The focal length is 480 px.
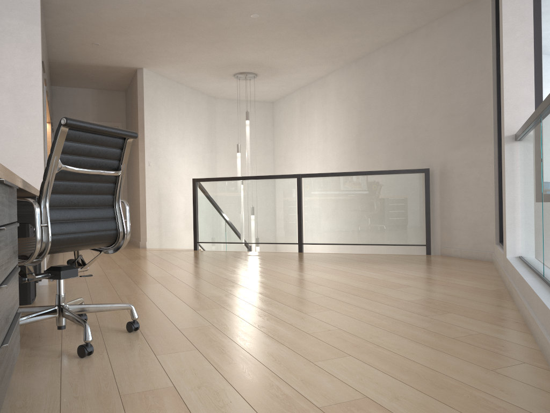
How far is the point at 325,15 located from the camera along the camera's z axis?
5285mm

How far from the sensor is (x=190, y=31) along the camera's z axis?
5680 mm

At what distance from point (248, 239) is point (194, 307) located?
136 inches

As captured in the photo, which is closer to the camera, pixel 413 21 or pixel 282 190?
pixel 413 21

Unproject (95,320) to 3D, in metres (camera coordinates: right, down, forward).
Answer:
(-0.99, 0.63, 2.63)

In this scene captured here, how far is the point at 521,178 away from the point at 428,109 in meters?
2.47

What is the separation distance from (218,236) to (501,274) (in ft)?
12.3

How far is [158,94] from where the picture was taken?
7.48 meters

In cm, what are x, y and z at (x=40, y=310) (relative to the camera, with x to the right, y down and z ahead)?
(-111, 49, 225)

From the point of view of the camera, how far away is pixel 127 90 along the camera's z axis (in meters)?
8.29

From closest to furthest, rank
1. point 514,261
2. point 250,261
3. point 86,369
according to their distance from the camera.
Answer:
point 86,369, point 514,261, point 250,261

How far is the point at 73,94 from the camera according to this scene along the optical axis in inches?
324

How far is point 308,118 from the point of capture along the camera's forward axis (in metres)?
8.36

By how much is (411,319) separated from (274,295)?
3.37 feet

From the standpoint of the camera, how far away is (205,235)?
6594 mm

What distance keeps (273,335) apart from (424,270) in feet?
7.95

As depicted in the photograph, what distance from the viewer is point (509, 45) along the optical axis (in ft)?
11.4

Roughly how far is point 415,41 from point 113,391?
5431 millimetres

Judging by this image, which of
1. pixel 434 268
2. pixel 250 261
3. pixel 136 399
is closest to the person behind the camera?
pixel 136 399

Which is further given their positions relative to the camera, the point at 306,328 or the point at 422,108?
the point at 422,108

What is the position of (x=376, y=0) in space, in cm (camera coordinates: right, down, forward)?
(104, -212, 490)

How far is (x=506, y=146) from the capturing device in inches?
137

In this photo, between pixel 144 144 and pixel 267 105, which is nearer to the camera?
pixel 144 144
